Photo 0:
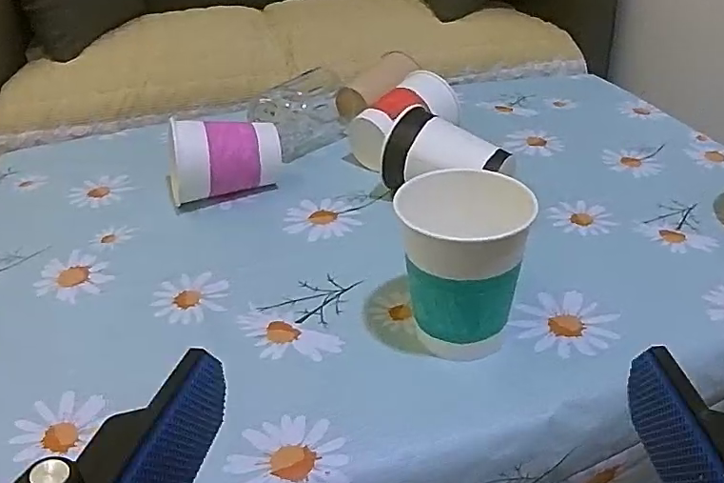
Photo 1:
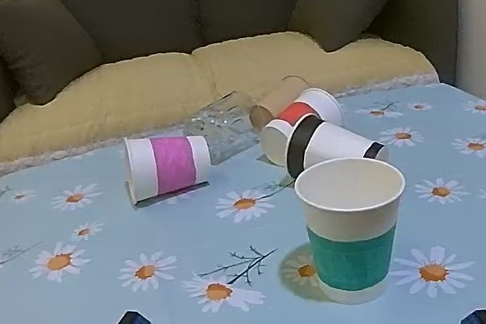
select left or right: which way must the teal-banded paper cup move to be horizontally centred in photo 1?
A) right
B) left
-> B
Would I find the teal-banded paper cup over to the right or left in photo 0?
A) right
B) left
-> A
